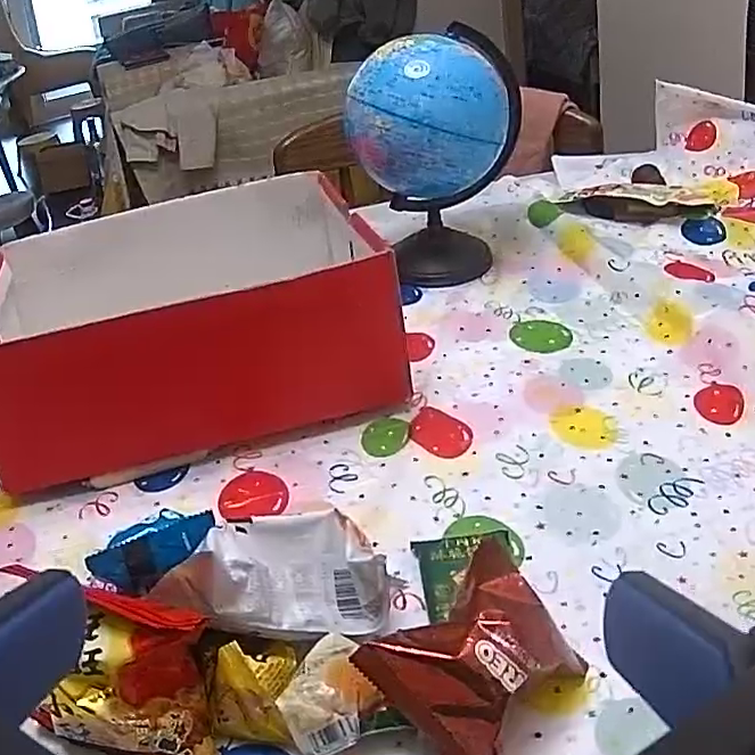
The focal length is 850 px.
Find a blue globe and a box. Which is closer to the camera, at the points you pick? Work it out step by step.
Blue globe: pixel (426, 112), depth ≈ 62.3 cm
Box: pixel (186, 328), depth ≈ 49.2 cm
Depths: 49.2 < 62.3
Closer to the camera: box
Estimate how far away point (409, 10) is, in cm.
216.8
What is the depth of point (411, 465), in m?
0.52
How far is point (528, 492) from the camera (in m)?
0.49
